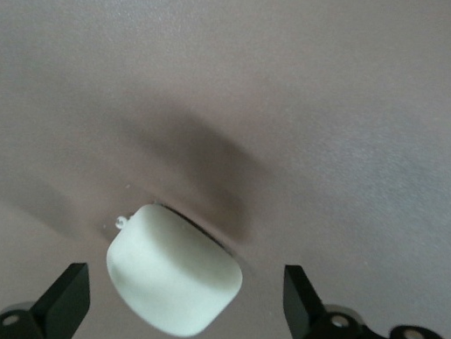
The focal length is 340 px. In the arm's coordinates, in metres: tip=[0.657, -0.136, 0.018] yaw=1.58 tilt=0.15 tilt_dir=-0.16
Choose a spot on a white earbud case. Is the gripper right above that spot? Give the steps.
White earbud case: at (173, 270)
Spot straight below the gripper: (186, 285)
Gap right in the picture ≈ -0.004 m
Gap up in the picture ≈ 0.015 m
Picture right, in the arm's axes = (cos(yaw), sin(yaw)) = (cos(1.58), sin(1.58)) = (-0.009, 1.000)
Picture up, in the arm's axes = (-sin(yaw), cos(yaw)) = (-1.000, -0.009)
Move = gap right × picture right + gap up × picture up = -0.004 × (-0.009, 1.000) + 0.015 × (-1.000, -0.009) = (-0.015, -0.004) m
Target = tip + move = (0.657, -0.136) + (-0.015, -0.004) = (0.642, -0.140) m
Length of the move = √((-0.015)² + (-0.004)²) = 0.016 m
Lined up (within 0.02 m)? 0.016 < 0.02, so yes
